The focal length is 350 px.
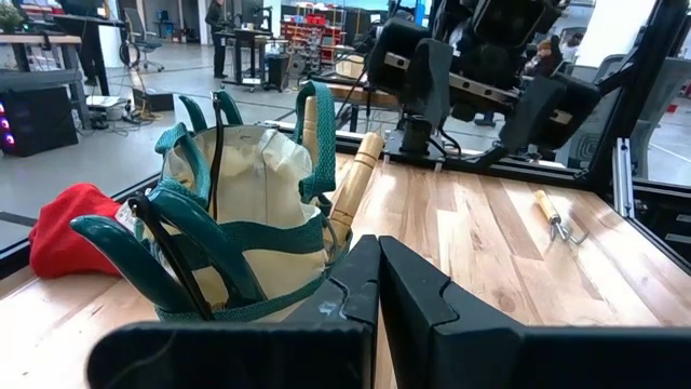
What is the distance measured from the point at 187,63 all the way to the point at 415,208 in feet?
17.466

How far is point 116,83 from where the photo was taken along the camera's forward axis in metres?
4.075

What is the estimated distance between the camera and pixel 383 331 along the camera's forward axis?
12.05 inches

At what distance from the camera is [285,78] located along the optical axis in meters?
4.649

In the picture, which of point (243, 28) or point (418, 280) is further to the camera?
point (243, 28)

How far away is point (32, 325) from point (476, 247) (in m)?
0.475

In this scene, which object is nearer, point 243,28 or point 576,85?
point 576,85

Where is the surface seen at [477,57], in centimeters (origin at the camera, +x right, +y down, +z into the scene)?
(11.4, -12.3, 30.5)

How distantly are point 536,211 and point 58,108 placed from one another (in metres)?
3.851

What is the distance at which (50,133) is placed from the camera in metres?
3.019

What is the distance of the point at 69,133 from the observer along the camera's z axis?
314.7cm

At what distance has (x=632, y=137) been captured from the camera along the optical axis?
67.8 cm

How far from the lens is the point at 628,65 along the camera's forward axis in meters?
0.635

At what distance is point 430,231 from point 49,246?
0.440 meters

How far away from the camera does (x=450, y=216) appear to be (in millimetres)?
556

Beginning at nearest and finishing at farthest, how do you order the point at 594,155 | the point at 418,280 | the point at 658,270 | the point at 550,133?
the point at 418,280 < the point at 550,133 < the point at 658,270 < the point at 594,155

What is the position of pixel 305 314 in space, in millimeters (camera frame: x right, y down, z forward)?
(-7, 21, 61)

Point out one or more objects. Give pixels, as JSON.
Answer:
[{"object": "bag", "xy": [283, 236]}]
